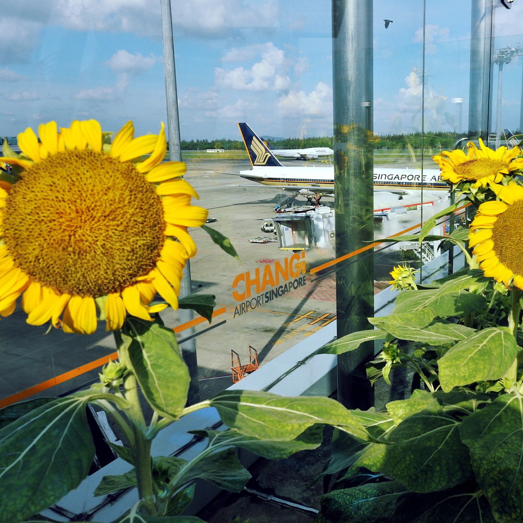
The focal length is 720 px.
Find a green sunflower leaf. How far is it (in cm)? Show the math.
Pixel: (156, 364)
Edge pixels: (132, 316), (178, 417)
Span in the image = √((178 − 132)² + (417 − 316)²) = 111 px
Real span ≈ 15.4 cm
Depth = focal length × real span ÷ span in the image = 720 × 15.4 ÷ 111 = 99.9 cm
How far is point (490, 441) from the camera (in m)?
1.222
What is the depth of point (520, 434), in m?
1.234
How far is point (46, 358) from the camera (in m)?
1.519
